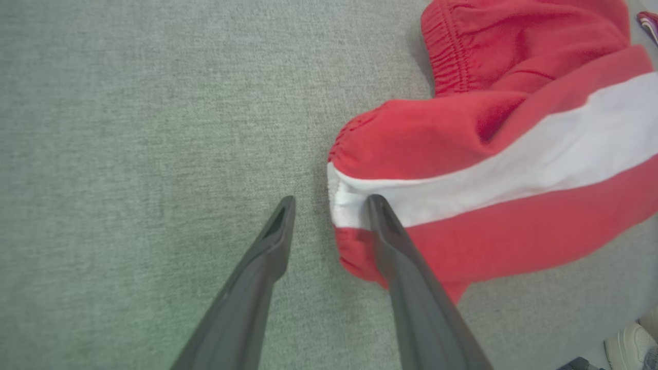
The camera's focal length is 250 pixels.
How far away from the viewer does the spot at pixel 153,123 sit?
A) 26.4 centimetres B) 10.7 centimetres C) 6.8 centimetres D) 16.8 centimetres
B
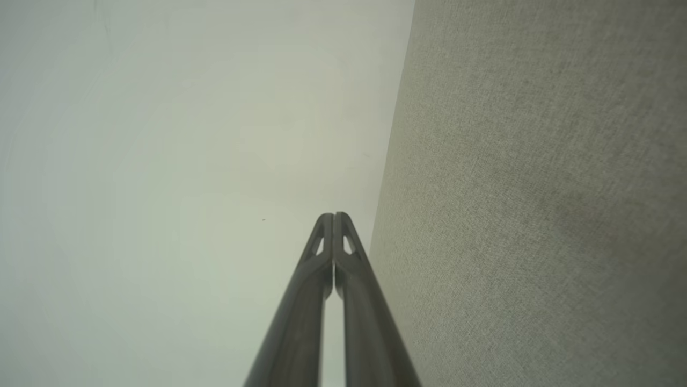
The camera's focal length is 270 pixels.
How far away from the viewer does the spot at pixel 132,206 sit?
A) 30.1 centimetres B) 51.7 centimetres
B
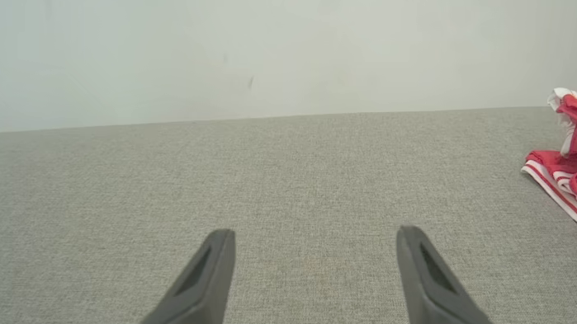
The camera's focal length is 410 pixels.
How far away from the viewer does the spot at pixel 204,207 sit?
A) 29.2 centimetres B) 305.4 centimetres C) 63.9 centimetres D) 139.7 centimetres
A
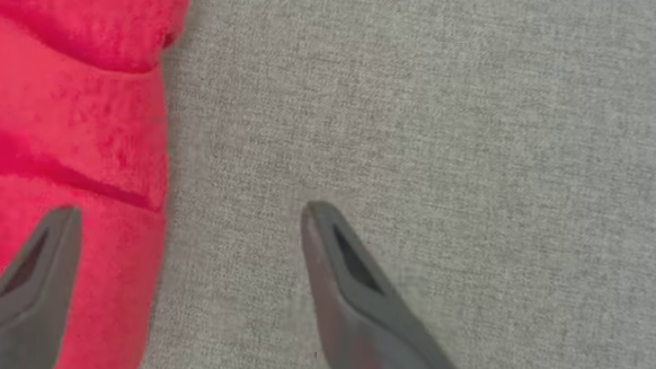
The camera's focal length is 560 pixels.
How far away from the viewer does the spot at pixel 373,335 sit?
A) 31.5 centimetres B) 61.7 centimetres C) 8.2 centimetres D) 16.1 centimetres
C
